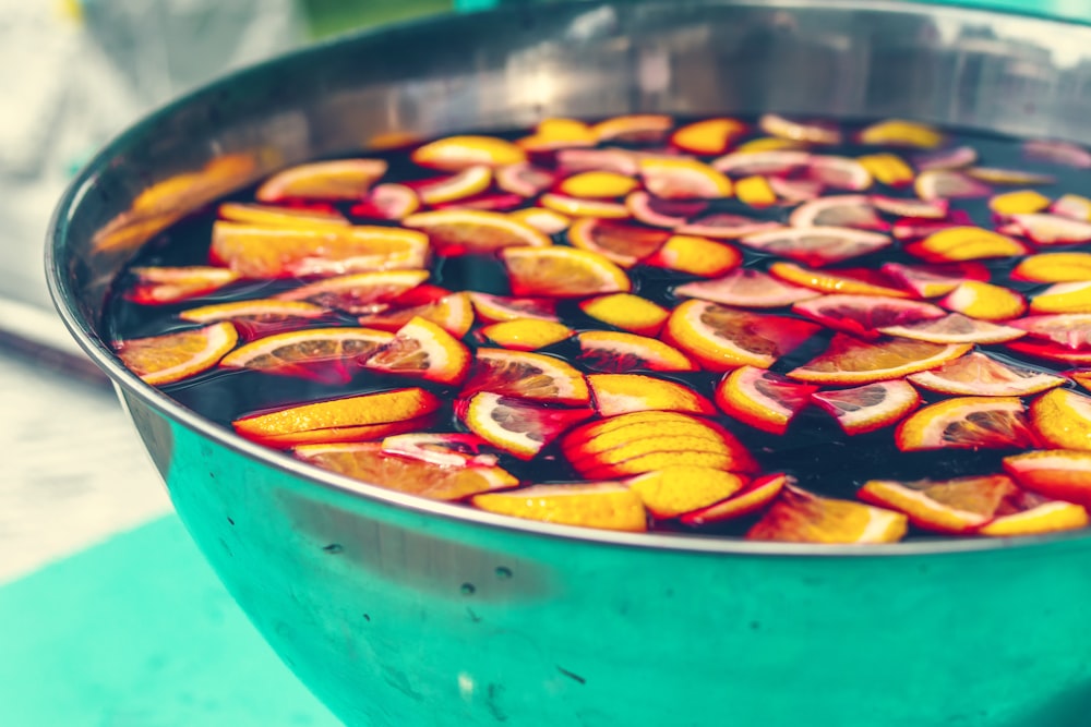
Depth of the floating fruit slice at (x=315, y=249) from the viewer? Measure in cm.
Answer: around 60.6 centimeters
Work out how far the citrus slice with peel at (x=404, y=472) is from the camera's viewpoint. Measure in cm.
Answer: around 47.0 centimeters
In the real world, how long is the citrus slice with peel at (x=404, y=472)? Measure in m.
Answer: around 0.062 meters
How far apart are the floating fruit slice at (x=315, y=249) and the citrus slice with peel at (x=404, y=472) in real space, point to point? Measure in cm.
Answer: around 15.9 centimeters
